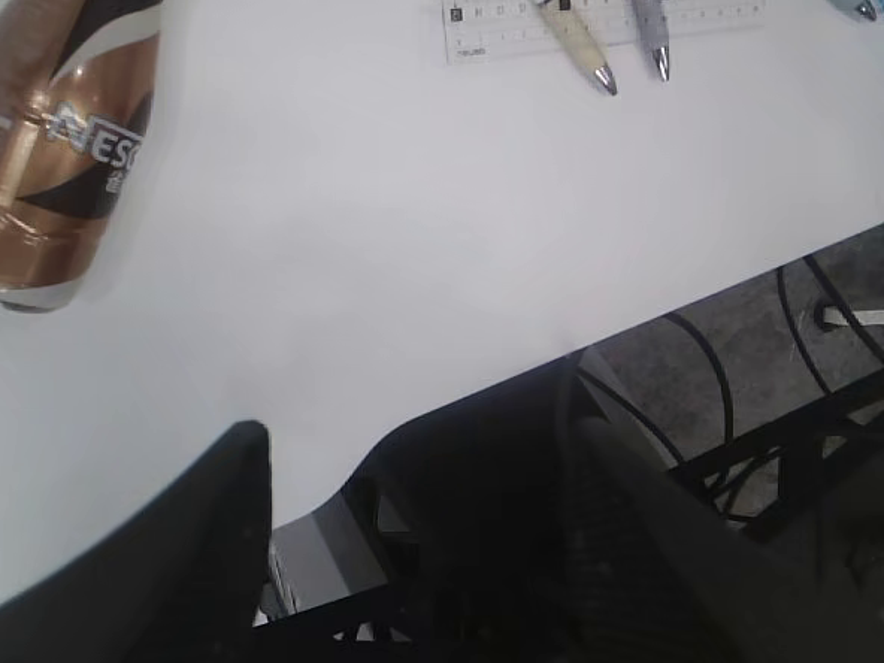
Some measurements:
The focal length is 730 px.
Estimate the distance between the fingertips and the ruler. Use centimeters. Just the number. 25.2
